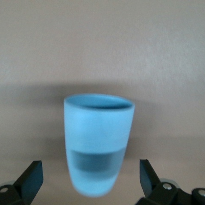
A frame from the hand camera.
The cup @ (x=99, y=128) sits 16cm from the camera.
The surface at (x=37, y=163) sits 14cm from the camera.
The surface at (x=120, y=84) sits 21cm from the camera.
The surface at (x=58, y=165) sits 23cm from the camera.
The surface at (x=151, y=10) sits 20cm from the camera.
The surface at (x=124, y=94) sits 21cm from the camera.
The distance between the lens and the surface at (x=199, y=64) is 20cm.
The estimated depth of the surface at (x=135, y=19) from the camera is 20cm.
